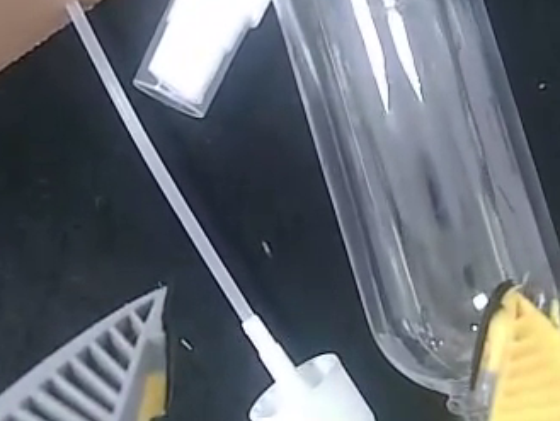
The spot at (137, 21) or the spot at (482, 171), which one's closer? Closer: the spot at (482, 171)
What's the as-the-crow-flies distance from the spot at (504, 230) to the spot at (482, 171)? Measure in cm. approx 1.3 centimetres
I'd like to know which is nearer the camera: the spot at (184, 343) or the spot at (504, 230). Pretty sure it's the spot at (504, 230).
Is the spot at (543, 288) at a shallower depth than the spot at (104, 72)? Yep.
